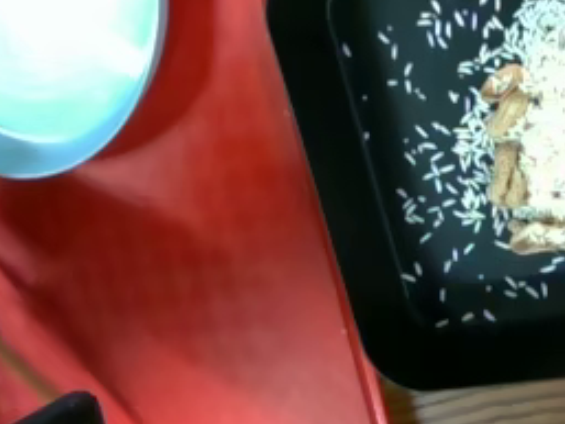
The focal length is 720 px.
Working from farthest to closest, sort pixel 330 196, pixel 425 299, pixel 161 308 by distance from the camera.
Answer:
pixel 161 308
pixel 425 299
pixel 330 196

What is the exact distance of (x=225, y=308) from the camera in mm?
377

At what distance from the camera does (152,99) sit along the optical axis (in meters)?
0.358

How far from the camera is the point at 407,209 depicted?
1.043 ft

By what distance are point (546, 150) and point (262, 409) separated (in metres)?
0.204

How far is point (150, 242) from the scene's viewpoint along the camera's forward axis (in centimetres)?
38.4

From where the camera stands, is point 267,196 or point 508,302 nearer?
point 508,302

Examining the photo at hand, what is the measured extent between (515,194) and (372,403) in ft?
0.401

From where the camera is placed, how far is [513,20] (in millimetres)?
273

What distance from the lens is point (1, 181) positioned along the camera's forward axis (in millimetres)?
414

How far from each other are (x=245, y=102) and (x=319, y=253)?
7.9cm

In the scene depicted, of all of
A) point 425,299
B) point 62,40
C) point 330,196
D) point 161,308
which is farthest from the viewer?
point 161,308

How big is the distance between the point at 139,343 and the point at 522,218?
22.0cm

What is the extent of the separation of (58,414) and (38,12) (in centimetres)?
31.3

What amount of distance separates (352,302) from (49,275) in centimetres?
19.1

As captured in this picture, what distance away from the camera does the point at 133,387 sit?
0.419 meters

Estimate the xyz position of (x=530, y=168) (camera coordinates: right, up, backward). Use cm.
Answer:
(10.3, 1.8, -28.4)

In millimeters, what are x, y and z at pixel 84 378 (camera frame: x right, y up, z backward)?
(-107, -93, -433)

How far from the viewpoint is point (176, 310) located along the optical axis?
1.282 ft

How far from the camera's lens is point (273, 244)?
0.354 metres

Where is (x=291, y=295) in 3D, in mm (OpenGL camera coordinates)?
(6, -41, -358)

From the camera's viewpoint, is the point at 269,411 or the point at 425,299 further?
the point at 269,411
